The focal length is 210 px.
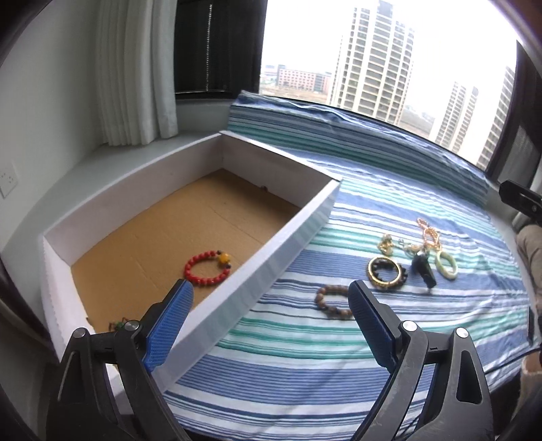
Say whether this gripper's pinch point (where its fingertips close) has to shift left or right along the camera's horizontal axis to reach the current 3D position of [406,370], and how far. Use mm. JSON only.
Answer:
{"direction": "right", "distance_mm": 45}

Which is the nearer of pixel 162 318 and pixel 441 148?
pixel 162 318

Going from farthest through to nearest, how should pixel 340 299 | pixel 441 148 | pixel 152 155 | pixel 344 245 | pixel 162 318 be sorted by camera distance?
1. pixel 441 148
2. pixel 152 155
3. pixel 344 245
4. pixel 340 299
5. pixel 162 318

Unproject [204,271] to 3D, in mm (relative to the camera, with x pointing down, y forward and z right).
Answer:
(73, 311, -101)

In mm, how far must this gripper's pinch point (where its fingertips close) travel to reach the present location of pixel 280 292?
184

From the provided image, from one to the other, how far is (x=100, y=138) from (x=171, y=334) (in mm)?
990

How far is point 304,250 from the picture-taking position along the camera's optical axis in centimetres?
36.6

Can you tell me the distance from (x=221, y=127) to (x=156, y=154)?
0.257 m

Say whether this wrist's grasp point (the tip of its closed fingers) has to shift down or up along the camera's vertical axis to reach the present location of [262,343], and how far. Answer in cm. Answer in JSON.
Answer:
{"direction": "down", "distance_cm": 12.0}

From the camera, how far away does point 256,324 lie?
26.2 cm

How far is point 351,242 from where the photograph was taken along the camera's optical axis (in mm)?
390

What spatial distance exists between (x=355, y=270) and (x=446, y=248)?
32.2cm

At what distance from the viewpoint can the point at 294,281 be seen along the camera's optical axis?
317 millimetres

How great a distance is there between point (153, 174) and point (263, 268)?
30.9 centimetres

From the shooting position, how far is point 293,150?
0.651 meters

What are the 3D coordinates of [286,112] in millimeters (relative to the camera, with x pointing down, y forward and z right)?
(-372, 623, 59)

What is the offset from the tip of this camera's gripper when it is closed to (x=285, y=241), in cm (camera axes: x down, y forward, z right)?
(-1.5, 11.6, 1.9)

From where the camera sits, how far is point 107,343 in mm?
56

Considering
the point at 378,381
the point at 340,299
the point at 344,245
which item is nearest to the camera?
the point at 378,381

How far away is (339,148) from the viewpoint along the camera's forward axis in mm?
648

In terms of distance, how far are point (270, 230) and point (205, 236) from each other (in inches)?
4.68

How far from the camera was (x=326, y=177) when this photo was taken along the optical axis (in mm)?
363

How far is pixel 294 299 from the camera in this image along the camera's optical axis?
0.296 m

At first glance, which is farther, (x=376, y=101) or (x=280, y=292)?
(x=376, y=101)

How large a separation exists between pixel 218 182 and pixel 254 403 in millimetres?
448

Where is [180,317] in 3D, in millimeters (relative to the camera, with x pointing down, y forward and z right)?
(48, 93, -45)

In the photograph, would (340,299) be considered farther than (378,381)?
Yes
